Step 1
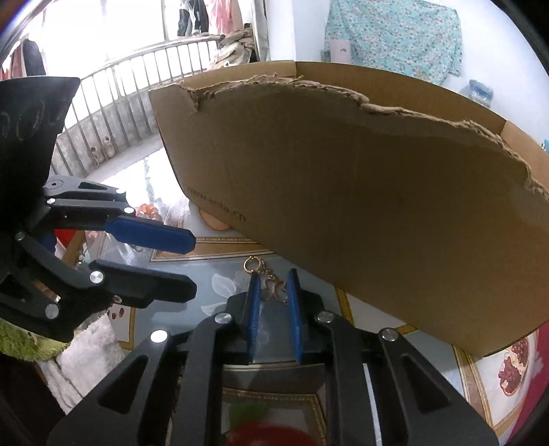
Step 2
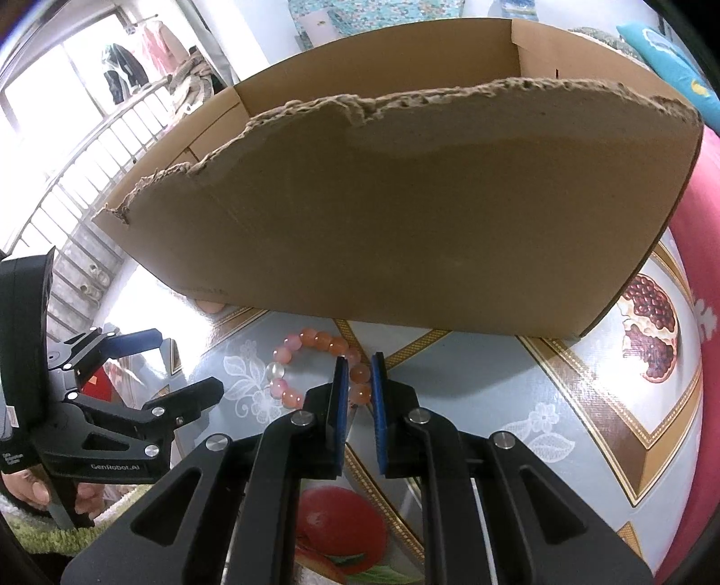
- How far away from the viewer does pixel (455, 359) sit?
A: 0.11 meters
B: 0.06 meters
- A
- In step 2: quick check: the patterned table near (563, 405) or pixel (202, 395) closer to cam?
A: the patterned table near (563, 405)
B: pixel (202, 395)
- A
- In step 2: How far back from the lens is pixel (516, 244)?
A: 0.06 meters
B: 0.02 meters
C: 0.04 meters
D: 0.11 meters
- A
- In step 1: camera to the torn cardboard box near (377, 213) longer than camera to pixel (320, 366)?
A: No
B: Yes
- A
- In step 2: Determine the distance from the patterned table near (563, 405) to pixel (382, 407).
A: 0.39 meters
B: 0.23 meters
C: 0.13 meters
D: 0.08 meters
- D
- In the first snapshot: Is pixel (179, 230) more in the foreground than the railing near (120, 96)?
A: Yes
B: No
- A
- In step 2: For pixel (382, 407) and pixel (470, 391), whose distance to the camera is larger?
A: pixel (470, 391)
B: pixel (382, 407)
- A
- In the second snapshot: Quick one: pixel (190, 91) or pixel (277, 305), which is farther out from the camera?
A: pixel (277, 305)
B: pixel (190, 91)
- B
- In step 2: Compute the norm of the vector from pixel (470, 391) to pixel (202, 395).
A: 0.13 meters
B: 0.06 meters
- A
